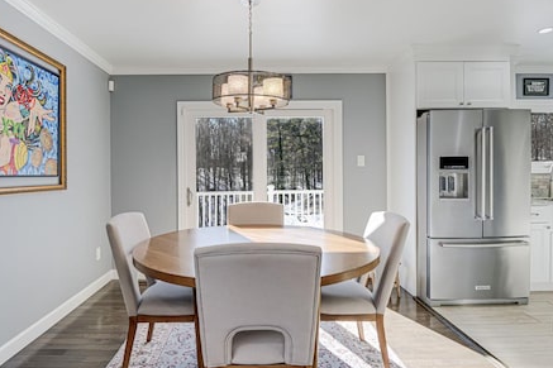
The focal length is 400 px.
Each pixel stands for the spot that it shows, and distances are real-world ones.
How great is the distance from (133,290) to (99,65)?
2.66m

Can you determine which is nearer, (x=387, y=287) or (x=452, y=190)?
(x=387, y=287)

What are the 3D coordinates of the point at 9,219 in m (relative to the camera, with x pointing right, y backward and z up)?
(-1.71, -2.45, -0.23)

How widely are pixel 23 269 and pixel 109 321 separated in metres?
0.81

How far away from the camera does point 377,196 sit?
4464mm

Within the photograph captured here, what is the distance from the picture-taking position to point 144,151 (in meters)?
4.27

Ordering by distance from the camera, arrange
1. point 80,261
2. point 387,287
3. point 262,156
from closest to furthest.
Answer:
point 387,287, point 80,261, point 262,156

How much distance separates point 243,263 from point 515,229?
3127 mm

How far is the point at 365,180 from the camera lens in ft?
14.6

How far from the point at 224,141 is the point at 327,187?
125 centimetres

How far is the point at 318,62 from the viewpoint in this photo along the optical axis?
13.8 ft

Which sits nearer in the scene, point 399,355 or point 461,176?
point 399,355

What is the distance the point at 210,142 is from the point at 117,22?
5.65 feet

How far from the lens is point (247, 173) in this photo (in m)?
4.44

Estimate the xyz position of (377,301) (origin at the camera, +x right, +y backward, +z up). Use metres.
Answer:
(0.56, -2.28, -0.65)

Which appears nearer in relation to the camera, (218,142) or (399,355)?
(399,355)

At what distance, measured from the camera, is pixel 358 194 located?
14.6 ft

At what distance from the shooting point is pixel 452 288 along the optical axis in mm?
3674

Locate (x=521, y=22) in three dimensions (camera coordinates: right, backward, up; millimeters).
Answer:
(1893, -3194, 1260)

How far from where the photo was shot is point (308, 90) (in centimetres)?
439

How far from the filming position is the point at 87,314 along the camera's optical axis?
10.6 feet

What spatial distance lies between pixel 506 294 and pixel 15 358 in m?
3.90

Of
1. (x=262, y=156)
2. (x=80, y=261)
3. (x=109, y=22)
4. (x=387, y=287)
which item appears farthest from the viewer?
(x=262, y=156)
